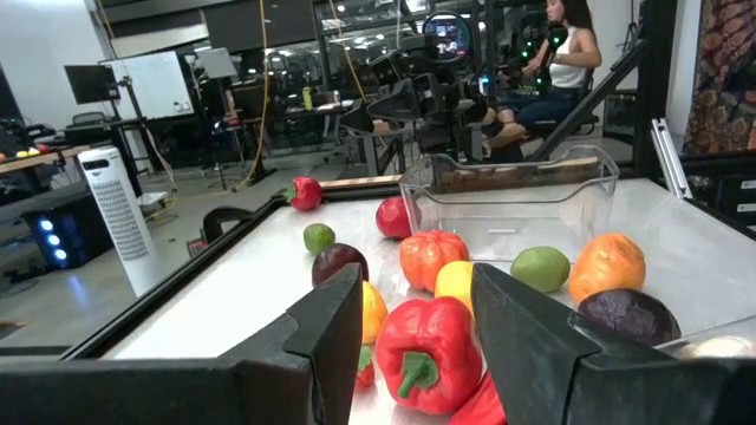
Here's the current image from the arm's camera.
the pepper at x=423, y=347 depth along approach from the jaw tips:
12.4 cm
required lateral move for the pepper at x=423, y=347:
Right
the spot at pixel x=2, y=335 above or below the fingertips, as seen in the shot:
Below
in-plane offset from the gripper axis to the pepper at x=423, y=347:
Right 1.9 cm, down 12.3 cm
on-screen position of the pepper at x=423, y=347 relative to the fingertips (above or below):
Below
